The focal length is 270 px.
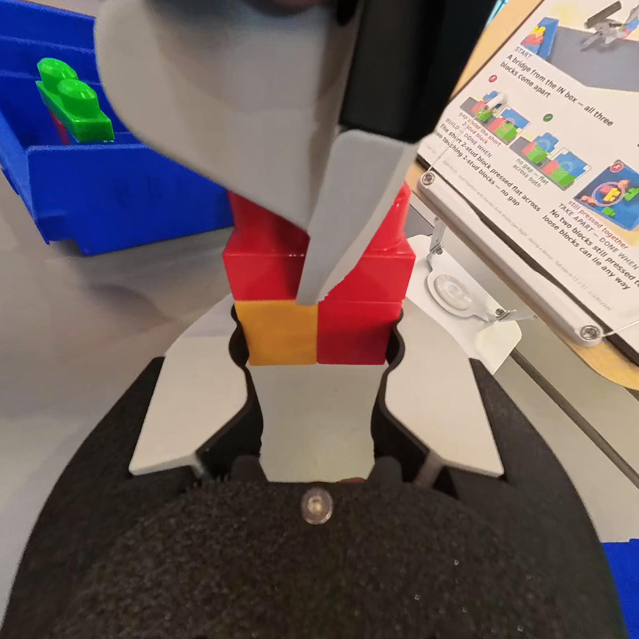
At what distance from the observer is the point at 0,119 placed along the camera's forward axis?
0.223 m

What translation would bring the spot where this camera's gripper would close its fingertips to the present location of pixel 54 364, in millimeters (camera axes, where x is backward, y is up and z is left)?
(-46, -42, 187)

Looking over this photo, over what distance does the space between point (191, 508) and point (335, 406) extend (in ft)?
0.680

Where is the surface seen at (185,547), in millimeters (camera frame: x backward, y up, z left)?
(-44, -37, 22)

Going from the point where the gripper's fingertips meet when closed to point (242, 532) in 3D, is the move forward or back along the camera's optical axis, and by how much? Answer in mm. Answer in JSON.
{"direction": "back", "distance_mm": 98}

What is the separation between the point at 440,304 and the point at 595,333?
0.564 feet

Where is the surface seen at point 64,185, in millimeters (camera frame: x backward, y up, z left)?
(-179, 90, 171)

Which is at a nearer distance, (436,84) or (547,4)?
(436,84)

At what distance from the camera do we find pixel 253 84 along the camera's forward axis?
0.159ft

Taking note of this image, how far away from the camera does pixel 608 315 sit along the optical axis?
0.714 ft

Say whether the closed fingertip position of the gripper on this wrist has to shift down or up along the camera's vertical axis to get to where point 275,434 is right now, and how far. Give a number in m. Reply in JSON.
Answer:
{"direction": "down", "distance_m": 0.103}

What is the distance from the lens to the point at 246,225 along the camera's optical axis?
0.275 ft

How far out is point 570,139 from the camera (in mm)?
226

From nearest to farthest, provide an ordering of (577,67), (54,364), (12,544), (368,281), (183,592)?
(183,592)
(368,281)
(12,544)
(54,364)
(577,67)

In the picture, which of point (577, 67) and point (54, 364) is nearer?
point (54, 364)

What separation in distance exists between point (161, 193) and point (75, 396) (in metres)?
0.169

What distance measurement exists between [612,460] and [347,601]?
1.605 ft

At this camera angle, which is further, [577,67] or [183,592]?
[577,67]

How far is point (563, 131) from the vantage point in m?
0.228

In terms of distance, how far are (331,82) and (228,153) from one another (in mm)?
23

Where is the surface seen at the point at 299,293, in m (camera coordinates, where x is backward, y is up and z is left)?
(-0.083, 0.008, 0.006)

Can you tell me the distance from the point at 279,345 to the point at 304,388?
0.465 feet

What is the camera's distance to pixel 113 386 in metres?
0.195

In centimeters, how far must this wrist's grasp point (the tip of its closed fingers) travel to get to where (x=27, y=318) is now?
22.3

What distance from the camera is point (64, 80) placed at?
0.232 metres

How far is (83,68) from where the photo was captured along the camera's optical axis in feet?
0.918

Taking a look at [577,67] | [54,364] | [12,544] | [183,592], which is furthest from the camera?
[577,67]
